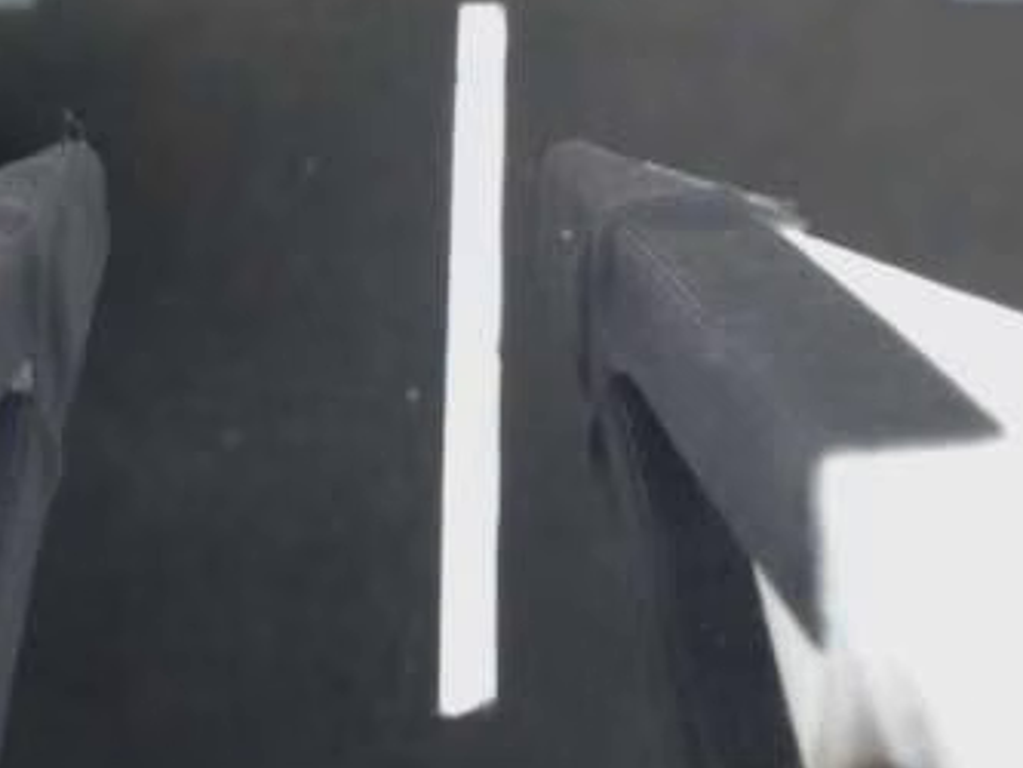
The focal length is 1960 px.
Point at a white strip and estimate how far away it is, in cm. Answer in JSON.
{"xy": [471, 474], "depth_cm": 36.4}
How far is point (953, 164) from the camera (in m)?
0.386
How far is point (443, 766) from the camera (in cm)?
34.1
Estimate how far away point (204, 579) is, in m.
0.361
